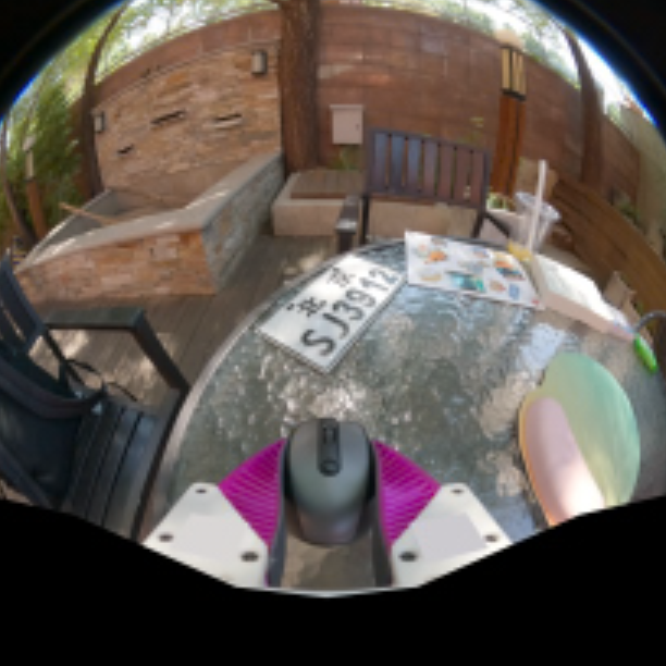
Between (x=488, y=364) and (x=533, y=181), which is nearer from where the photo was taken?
(x=488, y=364)

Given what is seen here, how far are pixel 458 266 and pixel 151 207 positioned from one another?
3.715 meters

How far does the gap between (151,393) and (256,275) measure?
0.917 meters

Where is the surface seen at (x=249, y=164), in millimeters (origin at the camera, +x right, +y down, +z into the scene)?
(-712, -1464, 2092)

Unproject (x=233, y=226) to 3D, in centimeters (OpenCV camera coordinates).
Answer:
(-60.7, -65.5, 159.7)

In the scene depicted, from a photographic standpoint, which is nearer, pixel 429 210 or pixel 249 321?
pixel 249 321

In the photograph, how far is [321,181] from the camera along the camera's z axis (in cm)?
216.1

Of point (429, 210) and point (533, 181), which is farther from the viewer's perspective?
point (533, 181)

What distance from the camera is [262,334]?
0.912ft

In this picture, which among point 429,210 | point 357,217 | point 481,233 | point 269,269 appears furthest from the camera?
point 429,210

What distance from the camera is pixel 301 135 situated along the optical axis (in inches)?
89.97

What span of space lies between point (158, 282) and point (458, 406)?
5.613ft

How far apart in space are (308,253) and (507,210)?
1292mm

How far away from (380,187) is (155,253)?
1.201m

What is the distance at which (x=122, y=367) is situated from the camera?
1.131 meters

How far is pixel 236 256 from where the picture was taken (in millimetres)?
1701

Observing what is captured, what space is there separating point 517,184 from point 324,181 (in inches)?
91.20

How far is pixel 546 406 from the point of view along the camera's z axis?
0.194 m

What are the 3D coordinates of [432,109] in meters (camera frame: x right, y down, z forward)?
(1.088, -2.420, 2.200)

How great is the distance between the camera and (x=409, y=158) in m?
0.862

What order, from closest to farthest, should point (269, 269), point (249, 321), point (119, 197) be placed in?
point (249, 321), point (269, 269), point (119, 197)

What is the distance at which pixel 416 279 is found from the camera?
0.349 m

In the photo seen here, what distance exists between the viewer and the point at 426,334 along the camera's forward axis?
283 millimetres
